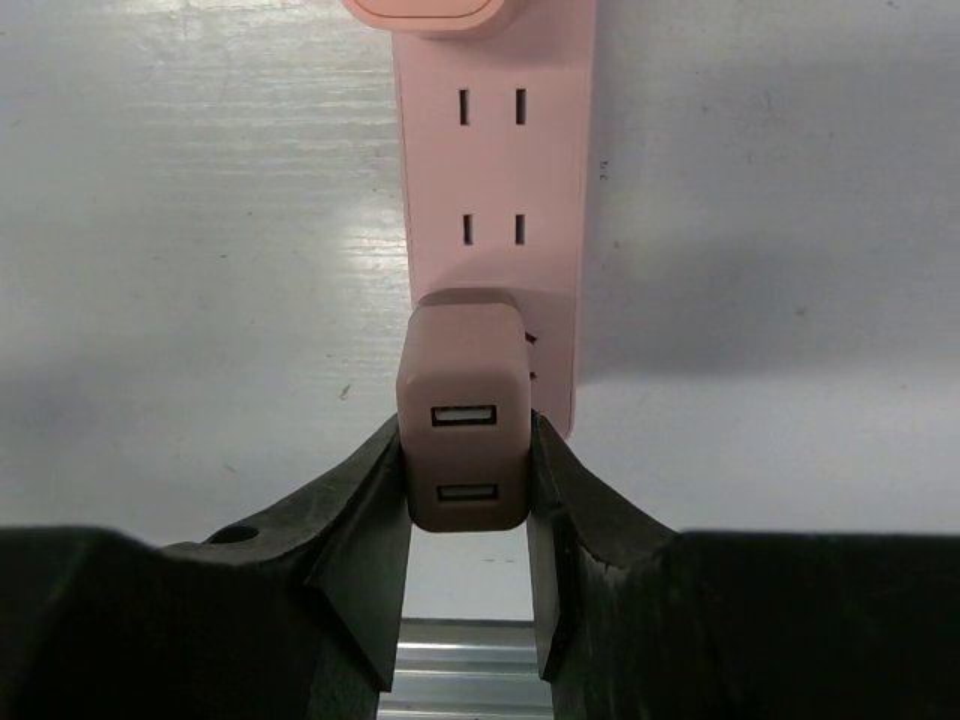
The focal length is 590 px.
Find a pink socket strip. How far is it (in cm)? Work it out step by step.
Pixel: (495, 108)
Edges: (406, 208), (584, 217)
Apparent size = sqrt((584 - 406)^2 + (217 - 208)^2) = 178 px
Actual size: about 4.3 cm
Depth = focal length * actual size / apparent size = 590 * 4.3 / 178 = 14.3 cm
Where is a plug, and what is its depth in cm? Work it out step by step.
Pixel: (465, 366)
Edges: (398, 411), (530, 411)
Apparent size = 530 - 398 = 132 px
Actual size: about 2.6 cm
Depth = focal length * actual size / apparent size = 590 * 2.6 / 132 = 11.6 cm
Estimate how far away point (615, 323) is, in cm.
18.2
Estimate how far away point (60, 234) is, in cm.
18.0
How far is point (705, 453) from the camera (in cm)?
20.1
